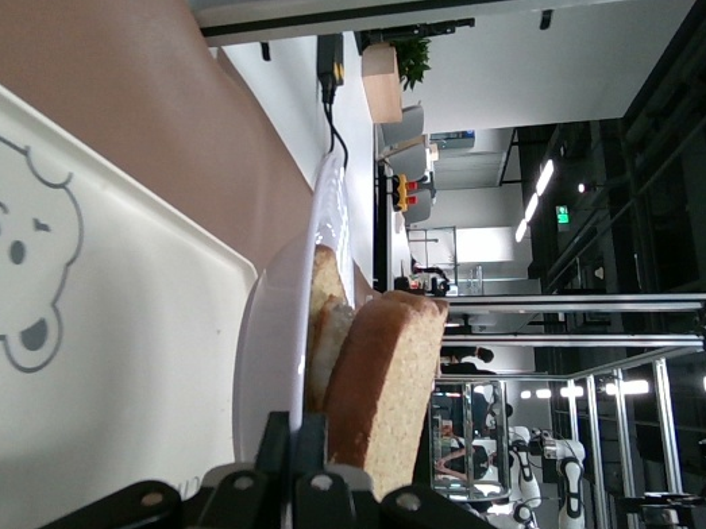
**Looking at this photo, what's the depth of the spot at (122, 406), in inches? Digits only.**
11.7

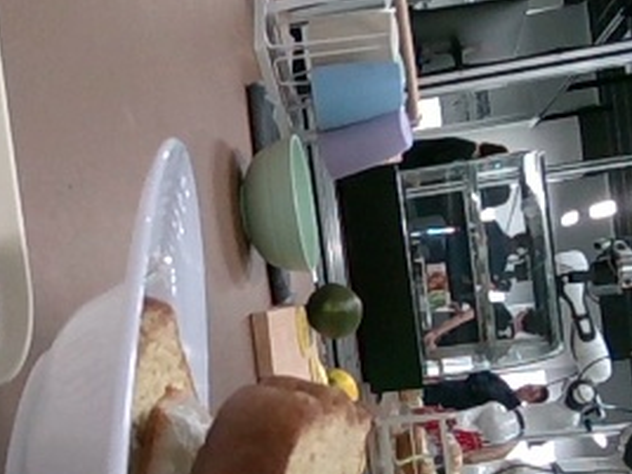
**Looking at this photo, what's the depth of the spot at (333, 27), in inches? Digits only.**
45.5

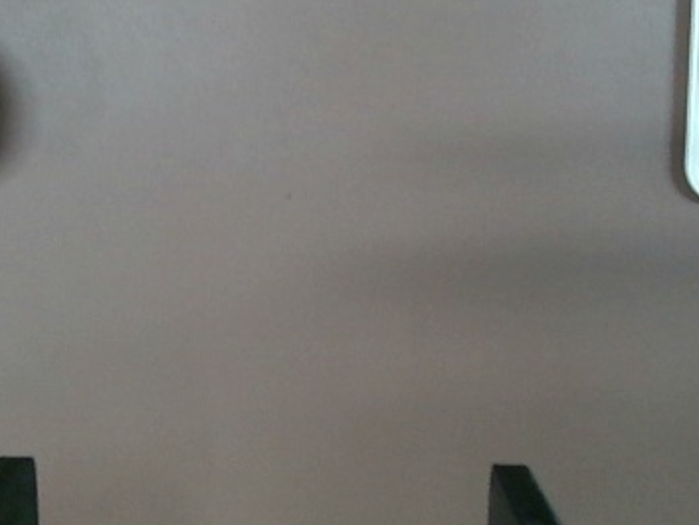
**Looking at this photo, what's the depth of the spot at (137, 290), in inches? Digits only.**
24.2

